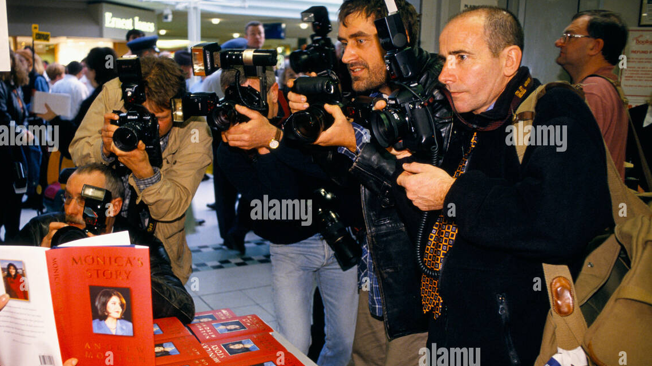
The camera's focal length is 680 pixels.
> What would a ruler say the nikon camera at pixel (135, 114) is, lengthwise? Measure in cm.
about 33 centimetres
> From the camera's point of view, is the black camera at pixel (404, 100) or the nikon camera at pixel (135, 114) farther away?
the nikon camera
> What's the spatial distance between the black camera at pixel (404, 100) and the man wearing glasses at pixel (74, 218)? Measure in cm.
about 104 centimetres
